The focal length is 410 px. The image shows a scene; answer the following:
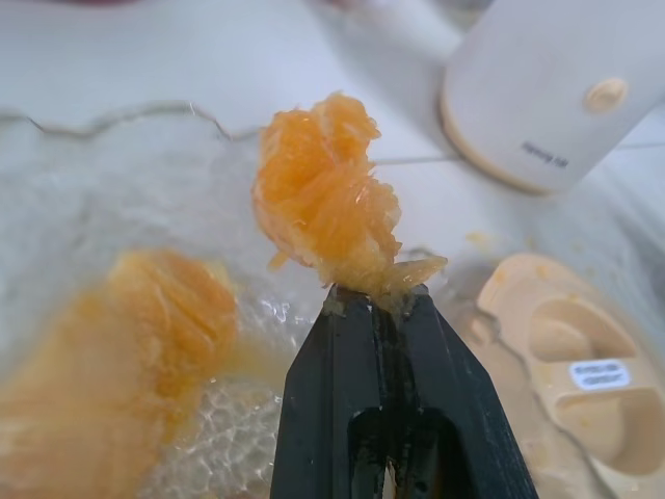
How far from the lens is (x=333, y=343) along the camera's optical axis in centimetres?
7.1

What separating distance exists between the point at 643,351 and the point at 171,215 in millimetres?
249

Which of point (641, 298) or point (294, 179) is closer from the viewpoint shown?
point (294, 179)

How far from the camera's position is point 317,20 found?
0.340 meters

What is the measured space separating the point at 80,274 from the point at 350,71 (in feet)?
0.812

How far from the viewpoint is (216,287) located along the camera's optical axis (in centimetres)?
14.8

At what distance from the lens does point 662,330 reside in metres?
0.284

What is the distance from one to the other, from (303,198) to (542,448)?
14.6 centimetres

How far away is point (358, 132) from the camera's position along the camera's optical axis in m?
0.100

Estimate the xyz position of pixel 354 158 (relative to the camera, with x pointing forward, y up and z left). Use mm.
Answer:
(95, 21, -5)

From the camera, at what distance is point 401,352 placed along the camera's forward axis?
7.0cm

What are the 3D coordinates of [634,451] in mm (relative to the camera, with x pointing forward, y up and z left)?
(186, -93, -140)

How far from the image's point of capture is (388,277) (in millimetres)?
87

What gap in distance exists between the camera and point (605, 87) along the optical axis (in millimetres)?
231

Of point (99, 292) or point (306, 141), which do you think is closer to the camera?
point (306, 141)

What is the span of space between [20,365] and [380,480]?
120mm

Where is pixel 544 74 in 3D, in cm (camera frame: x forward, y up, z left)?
(23.9, 10.5, -12.6)

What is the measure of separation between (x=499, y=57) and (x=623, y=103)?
0.077m

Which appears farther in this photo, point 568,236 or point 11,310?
point 568,236

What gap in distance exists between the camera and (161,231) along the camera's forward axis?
0.565 ft

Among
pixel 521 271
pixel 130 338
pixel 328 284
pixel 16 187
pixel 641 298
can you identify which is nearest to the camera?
pixel 328 284

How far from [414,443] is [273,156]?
0.068 metres

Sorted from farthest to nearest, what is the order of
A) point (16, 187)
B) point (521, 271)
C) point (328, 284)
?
point (521, 271)
point (16, 187)
point (328, 284)
